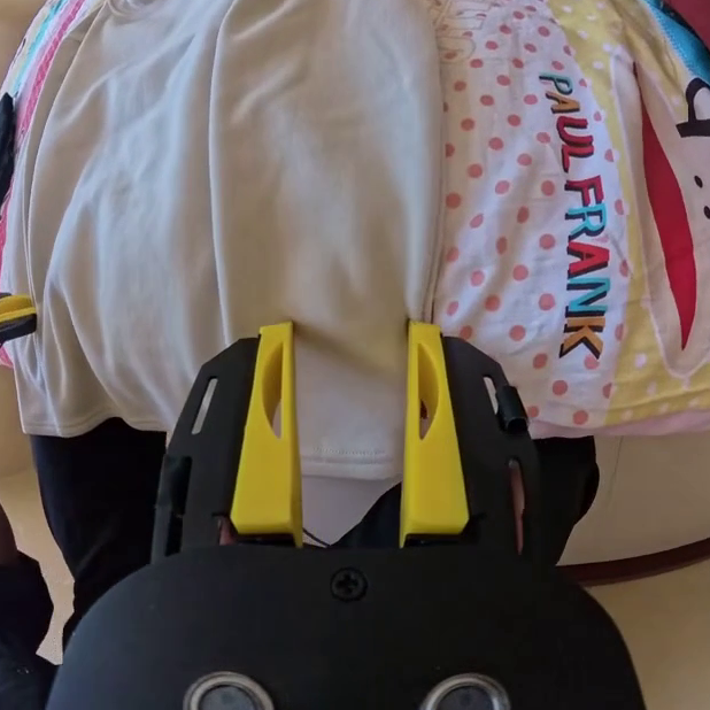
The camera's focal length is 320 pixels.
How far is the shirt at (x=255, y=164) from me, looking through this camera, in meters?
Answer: 0.161 m.
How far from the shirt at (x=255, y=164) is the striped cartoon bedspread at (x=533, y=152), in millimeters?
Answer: 159 mm.
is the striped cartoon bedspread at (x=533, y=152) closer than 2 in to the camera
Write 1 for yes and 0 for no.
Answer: 0
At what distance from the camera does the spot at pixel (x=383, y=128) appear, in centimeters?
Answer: 15.2 cm.
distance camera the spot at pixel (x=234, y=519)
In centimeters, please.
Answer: 6.1 cm.
